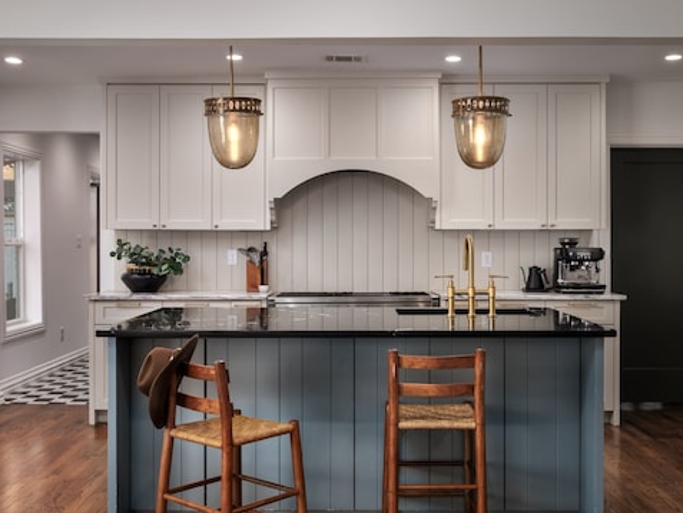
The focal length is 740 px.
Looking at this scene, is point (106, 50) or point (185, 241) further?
point (185, 241)

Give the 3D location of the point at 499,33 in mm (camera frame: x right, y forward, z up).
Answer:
(697, 3253, 985)

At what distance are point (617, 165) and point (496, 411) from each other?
312cm

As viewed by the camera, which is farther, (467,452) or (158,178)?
(158,178)

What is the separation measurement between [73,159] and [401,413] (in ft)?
19.3

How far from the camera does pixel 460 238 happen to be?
5799mm

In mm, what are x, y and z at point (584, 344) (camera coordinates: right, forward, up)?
(1088, 3306, -393)

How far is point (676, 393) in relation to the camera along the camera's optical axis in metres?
5.74

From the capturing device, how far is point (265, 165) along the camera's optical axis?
5473 millimetres

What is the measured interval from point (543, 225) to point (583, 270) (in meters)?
0.44

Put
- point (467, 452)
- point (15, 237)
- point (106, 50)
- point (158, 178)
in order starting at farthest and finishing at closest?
1. point (15, 237)
2. point (158, 178)
3. point (106, 50)
4. point (467, 452)

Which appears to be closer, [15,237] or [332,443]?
[332,443]

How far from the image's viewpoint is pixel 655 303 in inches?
226

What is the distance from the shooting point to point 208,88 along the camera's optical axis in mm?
5509

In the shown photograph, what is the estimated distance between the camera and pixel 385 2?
3250mm

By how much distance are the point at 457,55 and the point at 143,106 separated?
7.66ft

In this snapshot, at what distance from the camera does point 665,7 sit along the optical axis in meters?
3.23

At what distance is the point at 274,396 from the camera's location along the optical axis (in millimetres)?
3405

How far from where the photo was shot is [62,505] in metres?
3.63

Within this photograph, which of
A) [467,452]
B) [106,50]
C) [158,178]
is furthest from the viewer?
[158,178]

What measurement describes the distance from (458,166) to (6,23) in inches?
127

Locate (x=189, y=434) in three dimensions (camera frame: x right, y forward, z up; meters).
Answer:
(-0.56, 2.80, -0.66)

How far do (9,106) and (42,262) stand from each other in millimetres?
1736
